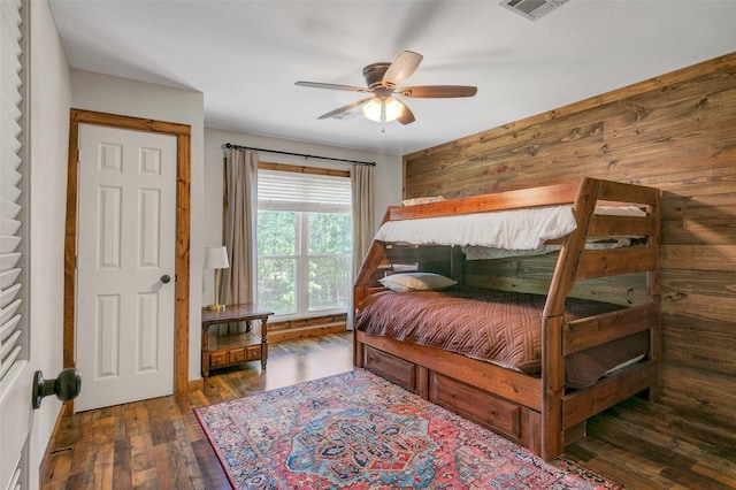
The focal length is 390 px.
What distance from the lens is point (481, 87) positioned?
299 centimetres

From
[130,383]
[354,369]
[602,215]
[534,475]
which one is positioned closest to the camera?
[534,475]

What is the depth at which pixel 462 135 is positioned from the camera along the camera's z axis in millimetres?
4352

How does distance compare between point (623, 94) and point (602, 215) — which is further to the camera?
point (623, 94)

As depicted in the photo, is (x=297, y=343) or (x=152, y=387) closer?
(x=152, y=387)

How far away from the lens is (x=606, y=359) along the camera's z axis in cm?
233

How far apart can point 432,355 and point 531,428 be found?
0.79 metres

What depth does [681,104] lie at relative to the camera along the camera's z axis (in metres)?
2.70

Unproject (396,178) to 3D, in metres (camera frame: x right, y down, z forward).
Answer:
(0.39, -0.91, 5.38)

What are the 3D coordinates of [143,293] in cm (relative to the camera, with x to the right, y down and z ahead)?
(-167, 36, 290)

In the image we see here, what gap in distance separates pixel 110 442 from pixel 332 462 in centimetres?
135

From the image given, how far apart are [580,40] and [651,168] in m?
1.19

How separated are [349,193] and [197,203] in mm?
2219

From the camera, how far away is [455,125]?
13.1ft

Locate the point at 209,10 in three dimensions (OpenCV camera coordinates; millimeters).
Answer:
(-818, -1211, 2025)

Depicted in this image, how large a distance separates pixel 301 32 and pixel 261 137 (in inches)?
90.6

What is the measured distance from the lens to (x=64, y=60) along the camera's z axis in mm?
2484

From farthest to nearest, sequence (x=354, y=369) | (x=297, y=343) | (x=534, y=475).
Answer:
(x=297, y=343), (x=354, y=369), (x=534, y=475)

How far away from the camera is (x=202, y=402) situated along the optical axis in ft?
9.43

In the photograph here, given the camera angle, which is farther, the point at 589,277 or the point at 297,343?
the point at 297,343

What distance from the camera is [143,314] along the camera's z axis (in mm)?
2902

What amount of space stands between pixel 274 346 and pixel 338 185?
2070 mm

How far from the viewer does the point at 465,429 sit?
2410mm
